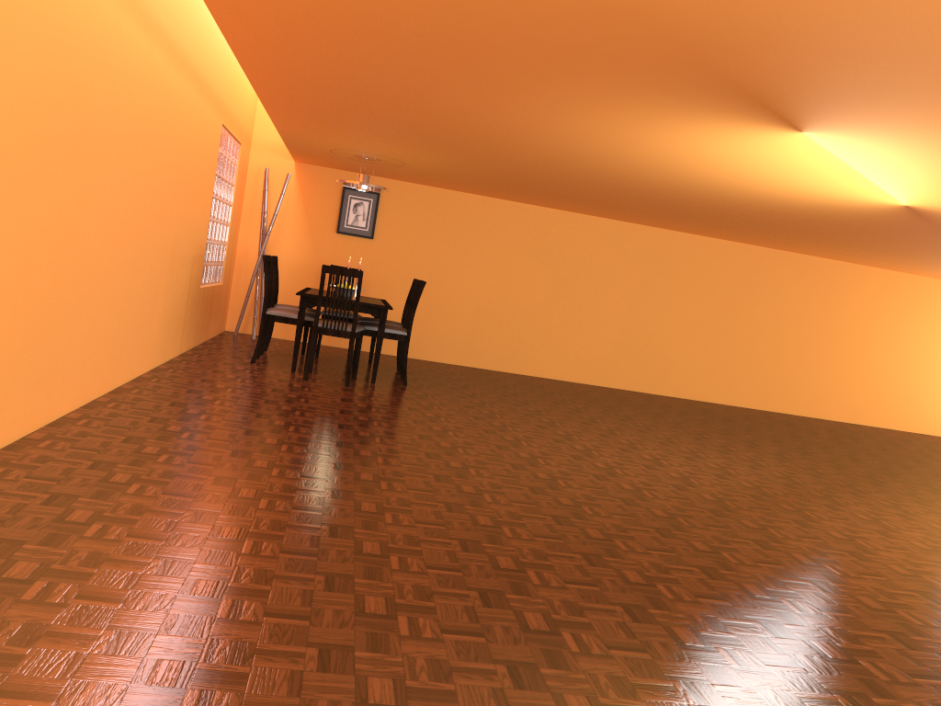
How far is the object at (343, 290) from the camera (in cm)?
641.2
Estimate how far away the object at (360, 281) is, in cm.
615.6
